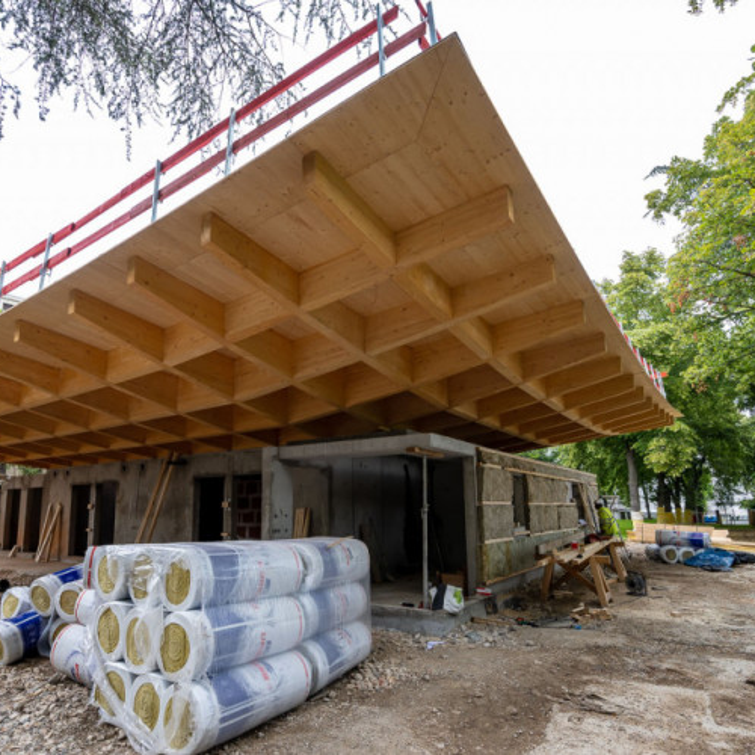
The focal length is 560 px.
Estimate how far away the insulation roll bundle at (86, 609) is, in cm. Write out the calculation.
Edge pixels: (95, 590), (78, 623)
Real size ≈ 33.7 cm
Apparent size = √((95 - 78)² + (623 - 590)²) = 37 px
Distance from the camera = focal length · real size / apparent size = 560 · 33.7 / 37 = 510.1 cm
